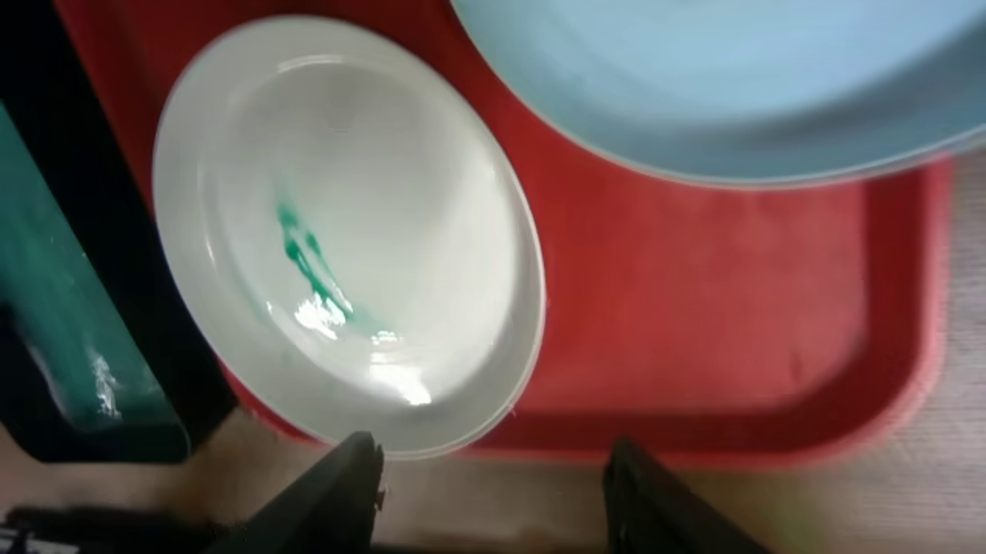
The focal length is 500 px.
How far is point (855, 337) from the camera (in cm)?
16.3
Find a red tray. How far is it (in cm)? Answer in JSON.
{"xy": [741, 351], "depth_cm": 17.9}
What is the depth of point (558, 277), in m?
0.195
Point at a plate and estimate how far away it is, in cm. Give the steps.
Location: (347, 223)
Opposite edges: (217, 39), (481, 435)
Size in pixels = √((481 - 217)² + (435 - 39)²) = 476 px
Real size ≈ 19.4 cm
Distance from the camera = focal length × real size / size in pixels = 500 × 19.4 / 476 = 20.4 cm
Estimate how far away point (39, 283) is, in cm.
32.2
